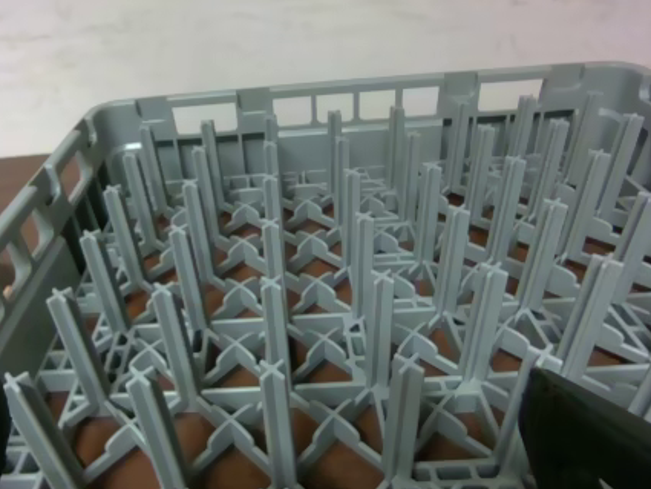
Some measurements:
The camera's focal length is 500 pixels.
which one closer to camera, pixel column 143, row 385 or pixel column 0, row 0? pixel column 143, row 385
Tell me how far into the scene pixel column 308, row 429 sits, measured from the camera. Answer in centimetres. 26.8
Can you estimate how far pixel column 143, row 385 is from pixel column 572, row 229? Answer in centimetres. 31.6
